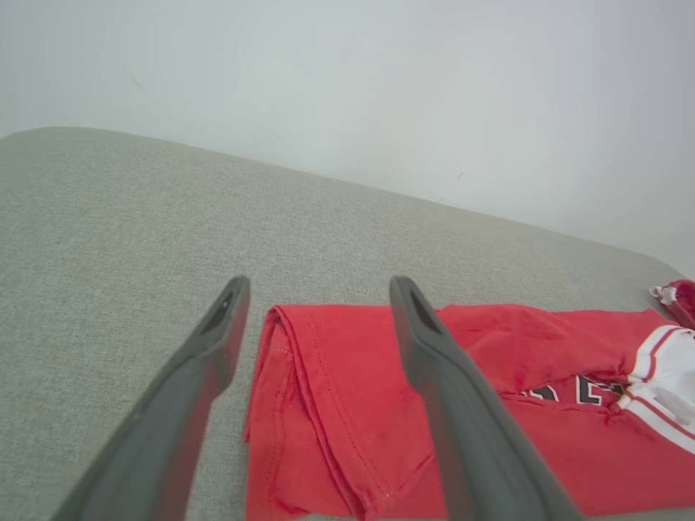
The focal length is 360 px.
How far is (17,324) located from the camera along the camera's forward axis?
0.178 meters

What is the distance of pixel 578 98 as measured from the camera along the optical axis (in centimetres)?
60.1

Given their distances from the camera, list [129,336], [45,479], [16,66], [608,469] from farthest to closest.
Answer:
[16,66], [608,469], [129,336], [45,479]

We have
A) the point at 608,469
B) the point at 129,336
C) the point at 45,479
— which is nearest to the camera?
the point at 45,479

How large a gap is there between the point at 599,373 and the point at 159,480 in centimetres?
31.5

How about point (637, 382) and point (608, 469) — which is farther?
point (637, 382)

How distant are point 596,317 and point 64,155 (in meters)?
0.526

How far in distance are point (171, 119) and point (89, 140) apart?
0.194 metres

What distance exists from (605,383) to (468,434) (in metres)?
0.292

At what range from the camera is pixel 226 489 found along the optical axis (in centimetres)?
16.2

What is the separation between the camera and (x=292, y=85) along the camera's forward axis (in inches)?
20.52

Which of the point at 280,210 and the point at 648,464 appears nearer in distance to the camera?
the point at 648,464

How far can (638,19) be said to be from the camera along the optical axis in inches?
21.17

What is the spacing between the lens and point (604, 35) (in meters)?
0.545

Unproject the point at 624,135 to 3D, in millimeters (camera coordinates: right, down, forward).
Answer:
(497, -225, 656)

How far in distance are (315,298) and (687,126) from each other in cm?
81.0

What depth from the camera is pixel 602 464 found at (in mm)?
228

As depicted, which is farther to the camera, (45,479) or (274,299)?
(274,299)

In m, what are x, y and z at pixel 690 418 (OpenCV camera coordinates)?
(0.235, 0.109, 0.252)

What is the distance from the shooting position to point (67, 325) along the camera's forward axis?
0.187 meters

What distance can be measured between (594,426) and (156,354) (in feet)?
0.946

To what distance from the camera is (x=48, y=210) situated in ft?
0.818

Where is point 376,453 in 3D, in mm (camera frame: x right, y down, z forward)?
(14, 97, 181)
